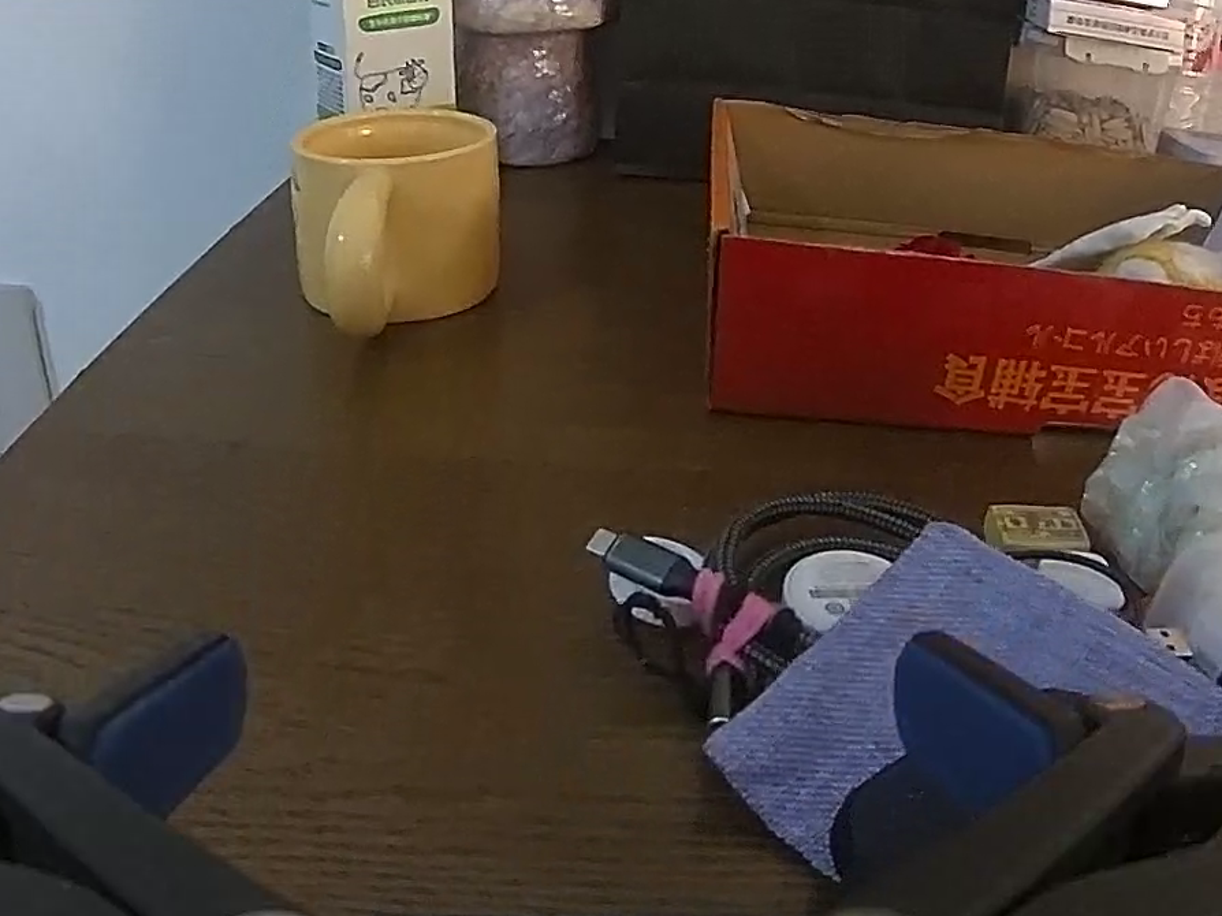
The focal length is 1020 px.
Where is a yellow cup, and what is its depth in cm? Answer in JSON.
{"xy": [392, 196], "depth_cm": 41.9}
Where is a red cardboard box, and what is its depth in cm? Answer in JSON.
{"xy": [826, 320], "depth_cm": 35.8}
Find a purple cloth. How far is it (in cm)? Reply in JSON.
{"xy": [819, 733], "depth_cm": 22.2}
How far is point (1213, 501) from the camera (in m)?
0.256
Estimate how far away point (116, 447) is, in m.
0.360
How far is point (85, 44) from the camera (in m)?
0.770
